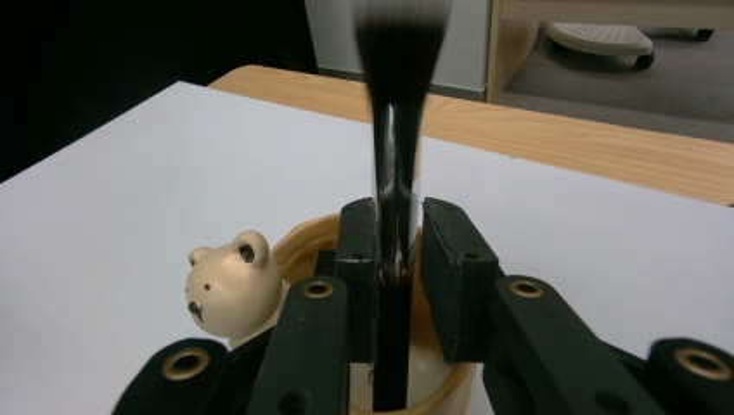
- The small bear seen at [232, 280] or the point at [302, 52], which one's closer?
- the small bear seen at [232, 280]
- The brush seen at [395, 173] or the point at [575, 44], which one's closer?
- the brush seen at [395, 173]
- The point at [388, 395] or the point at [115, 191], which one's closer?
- the point at [388, 395]
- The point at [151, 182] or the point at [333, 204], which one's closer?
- the point at [333, 204]
